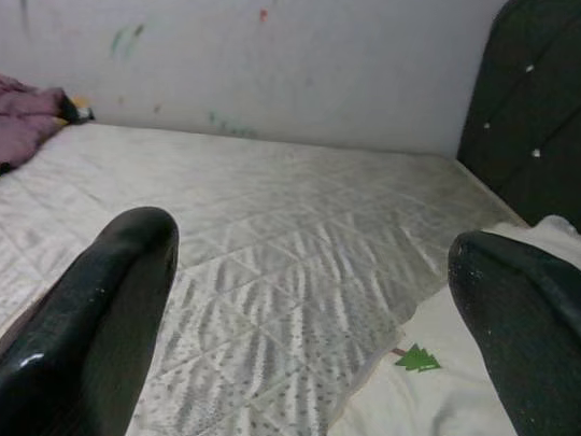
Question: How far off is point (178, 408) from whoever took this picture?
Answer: Roughly 0.507 m.

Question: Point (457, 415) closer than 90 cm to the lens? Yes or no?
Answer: yes

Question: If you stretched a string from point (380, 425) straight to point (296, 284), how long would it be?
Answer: roughly 0.353 m

